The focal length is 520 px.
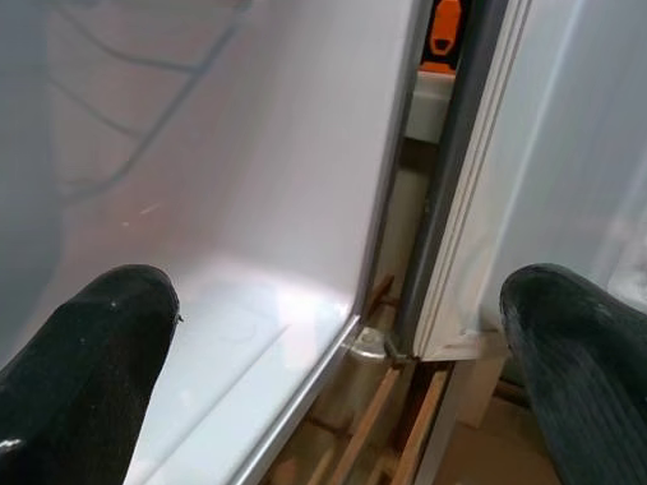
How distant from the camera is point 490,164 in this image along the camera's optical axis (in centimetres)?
26.0

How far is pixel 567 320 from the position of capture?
0.269 ft

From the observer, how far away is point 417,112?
268 mm

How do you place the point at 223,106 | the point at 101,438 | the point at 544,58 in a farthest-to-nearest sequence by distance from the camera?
the point at 223,106, the point at 544,58, the point at 101,438

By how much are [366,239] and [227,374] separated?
0.357 ft

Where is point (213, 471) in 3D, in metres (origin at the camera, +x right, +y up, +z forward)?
(-0.047, -0.097, 0.217)

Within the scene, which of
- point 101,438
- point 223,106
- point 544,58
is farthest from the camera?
point 223,106

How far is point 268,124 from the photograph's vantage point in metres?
0.297

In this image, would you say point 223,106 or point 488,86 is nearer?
point 488,86

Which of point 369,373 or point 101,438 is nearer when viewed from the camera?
point 101,438

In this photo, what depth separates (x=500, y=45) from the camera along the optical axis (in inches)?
9.34

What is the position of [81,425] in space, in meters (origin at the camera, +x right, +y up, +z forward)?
(-0.030, -0.022, 0.062)

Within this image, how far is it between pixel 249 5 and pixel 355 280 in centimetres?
16.6

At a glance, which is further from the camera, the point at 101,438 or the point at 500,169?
the point at 500,169

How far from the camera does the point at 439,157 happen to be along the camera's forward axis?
273 millimetres

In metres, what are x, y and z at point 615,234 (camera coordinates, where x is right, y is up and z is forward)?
(0.146, 0.004, 0.268)

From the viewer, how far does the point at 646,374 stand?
0.218 feet

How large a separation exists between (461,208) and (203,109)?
160 mm

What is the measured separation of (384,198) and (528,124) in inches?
3.20

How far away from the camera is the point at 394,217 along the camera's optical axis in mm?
307

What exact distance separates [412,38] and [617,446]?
8.70 inches

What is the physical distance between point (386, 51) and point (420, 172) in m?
0.069

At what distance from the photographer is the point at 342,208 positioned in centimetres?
29.9
